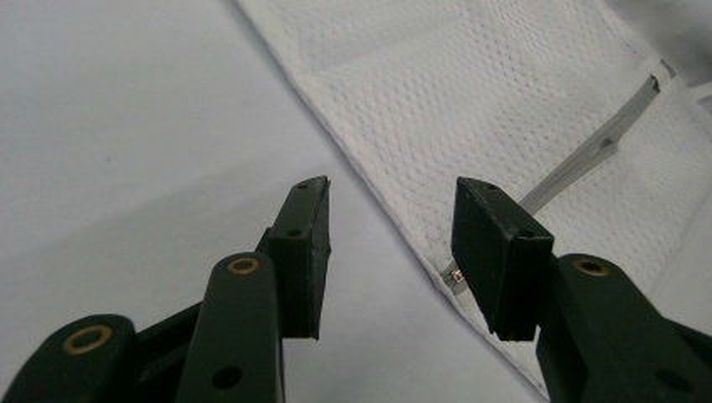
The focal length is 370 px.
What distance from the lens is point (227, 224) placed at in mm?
138

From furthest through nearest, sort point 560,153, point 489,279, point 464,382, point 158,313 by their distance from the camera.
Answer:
point 560,153 > point 464,382 > point 158,313 > point 489,279

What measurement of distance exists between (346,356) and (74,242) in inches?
3.96

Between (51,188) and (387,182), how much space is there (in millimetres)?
125

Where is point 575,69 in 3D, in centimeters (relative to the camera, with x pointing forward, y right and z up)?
(24.3, 14.7, 8.9)

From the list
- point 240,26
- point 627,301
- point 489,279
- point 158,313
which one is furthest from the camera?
point 240,26

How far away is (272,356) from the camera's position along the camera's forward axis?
53 mm

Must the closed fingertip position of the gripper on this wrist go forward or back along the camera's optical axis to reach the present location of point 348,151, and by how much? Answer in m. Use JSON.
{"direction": "forward", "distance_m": 0.053}

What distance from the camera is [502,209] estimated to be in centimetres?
8.6

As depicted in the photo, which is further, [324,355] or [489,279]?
[324,355]

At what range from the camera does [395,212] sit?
16.2cm

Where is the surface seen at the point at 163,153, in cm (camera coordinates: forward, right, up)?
(13.9, -7.4, 1.8)

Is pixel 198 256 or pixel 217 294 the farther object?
pixel 198 256

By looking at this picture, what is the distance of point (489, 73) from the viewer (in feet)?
0.70

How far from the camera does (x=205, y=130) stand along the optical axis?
0.15 metres

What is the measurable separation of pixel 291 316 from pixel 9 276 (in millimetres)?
97

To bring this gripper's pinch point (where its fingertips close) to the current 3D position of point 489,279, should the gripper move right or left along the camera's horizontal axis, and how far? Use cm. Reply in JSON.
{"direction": "right", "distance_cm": 2.1}

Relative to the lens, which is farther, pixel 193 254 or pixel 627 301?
pixel 193 254

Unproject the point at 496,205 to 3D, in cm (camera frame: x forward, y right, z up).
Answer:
(8.8, 3.4, -0.1)

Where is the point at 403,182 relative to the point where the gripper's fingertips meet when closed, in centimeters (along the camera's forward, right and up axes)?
(5.7, 1.2, 1.1)

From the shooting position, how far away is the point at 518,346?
15.8 cm

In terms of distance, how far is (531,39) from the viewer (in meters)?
0.24

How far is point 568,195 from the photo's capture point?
20.2 centimetres

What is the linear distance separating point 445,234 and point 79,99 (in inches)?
6.14

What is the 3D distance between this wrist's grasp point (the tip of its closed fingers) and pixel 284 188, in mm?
56

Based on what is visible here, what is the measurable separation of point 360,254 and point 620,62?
10.14 inches
